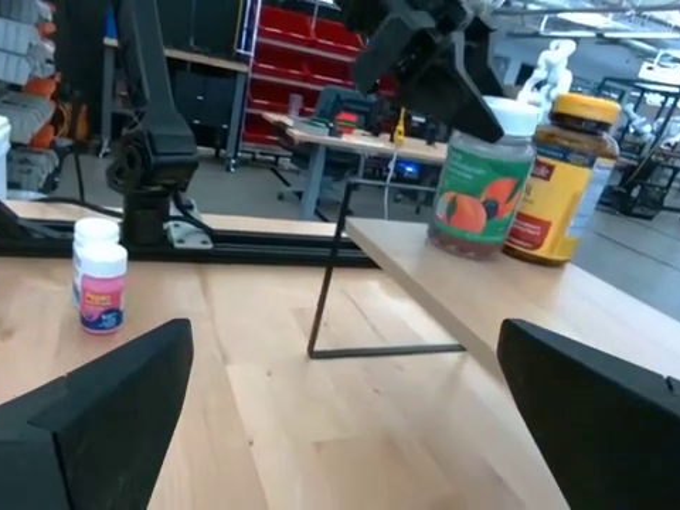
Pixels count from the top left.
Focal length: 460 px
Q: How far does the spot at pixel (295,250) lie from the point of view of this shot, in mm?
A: Depth: 648 mm.
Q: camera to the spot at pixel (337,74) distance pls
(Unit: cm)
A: Estimated at 445.8 cm.
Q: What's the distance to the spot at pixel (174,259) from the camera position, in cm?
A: About 56.6 cm from the camera.
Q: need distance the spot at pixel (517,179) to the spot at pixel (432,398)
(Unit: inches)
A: Best guess: 8.5 in.
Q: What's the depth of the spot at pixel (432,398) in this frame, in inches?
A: That's 17.2 in.
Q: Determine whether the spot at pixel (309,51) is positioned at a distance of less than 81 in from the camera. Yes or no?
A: no
